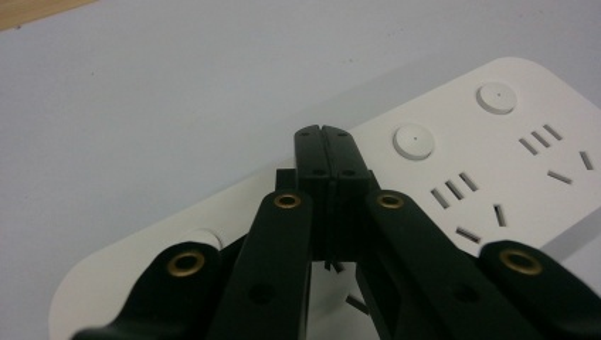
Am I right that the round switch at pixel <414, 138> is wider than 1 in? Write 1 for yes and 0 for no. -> 0
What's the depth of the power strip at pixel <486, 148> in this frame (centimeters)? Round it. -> About 12 cm.
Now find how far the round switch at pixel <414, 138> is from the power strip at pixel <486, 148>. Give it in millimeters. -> Just about 27 mm.
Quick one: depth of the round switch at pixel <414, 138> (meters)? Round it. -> I'd say 0.12 m.
